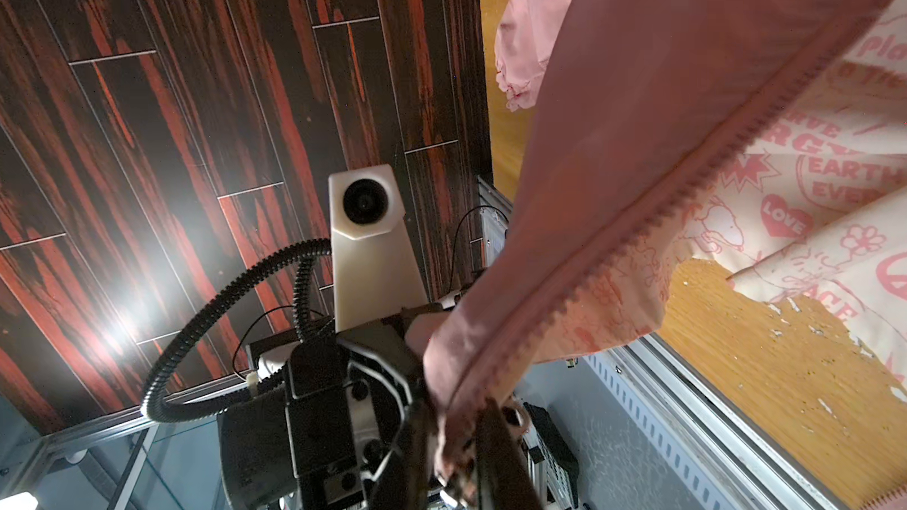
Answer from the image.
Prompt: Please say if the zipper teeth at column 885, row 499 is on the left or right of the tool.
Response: Right

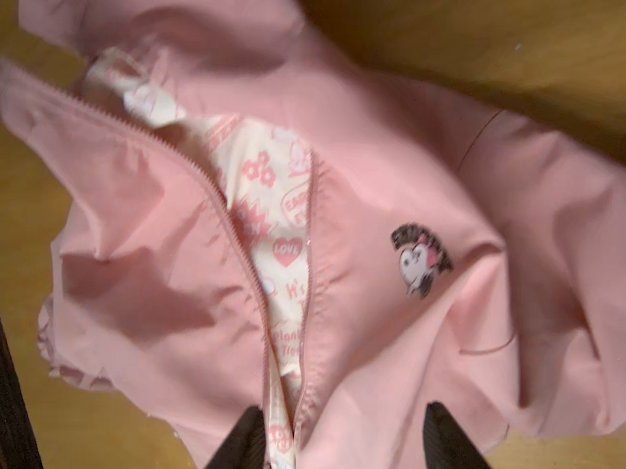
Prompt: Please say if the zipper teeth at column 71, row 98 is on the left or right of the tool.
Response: Left

